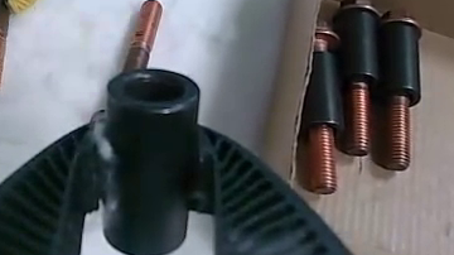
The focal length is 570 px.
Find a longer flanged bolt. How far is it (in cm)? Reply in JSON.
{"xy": [400, 32], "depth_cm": 25.1}
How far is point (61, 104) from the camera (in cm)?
22.5
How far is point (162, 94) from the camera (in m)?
0.128
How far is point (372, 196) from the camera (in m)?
0.224
